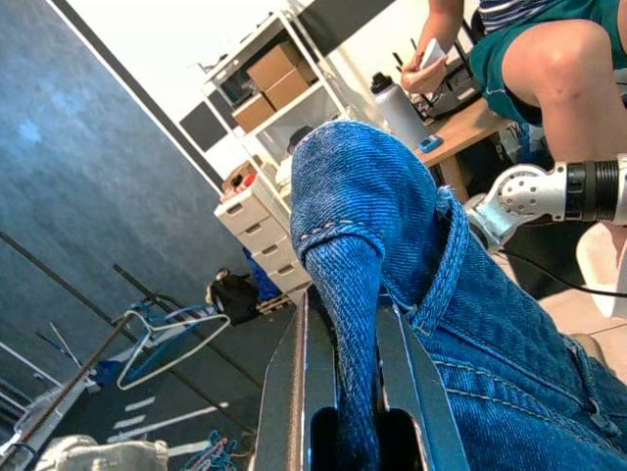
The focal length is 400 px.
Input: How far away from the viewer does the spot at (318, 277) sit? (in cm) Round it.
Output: About 8 cm
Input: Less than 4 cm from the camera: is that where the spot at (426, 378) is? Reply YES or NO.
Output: NO
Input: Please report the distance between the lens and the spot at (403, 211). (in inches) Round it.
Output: About 4 in
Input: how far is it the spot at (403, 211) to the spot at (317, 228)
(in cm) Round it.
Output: About 3 cm
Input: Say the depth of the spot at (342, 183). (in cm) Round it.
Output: About 9 cm
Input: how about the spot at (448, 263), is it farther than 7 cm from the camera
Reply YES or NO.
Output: YES
